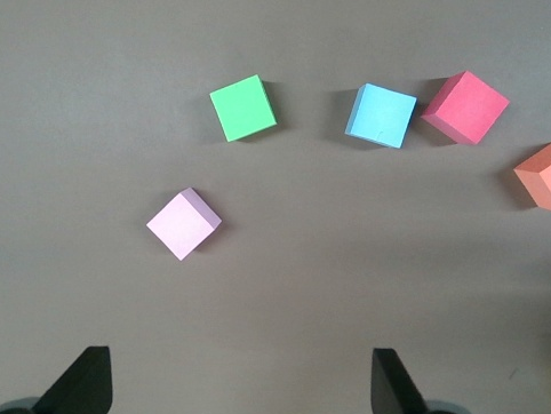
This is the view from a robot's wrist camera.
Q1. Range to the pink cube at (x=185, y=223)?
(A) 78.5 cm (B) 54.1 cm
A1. (B)

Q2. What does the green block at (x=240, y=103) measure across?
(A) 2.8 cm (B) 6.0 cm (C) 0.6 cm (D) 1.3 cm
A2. (B)

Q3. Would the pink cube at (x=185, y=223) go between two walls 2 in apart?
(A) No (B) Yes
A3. (A)

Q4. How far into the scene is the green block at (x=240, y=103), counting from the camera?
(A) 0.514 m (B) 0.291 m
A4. (A)

